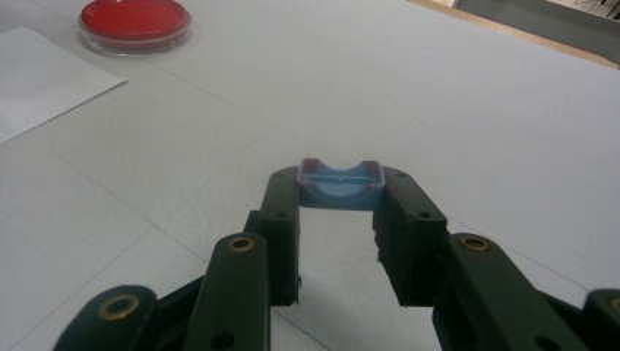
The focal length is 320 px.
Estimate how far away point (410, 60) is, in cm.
28.4
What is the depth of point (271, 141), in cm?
19.3
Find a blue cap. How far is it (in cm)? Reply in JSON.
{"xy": [339, 187], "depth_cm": 8.0}
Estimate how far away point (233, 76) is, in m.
0.23
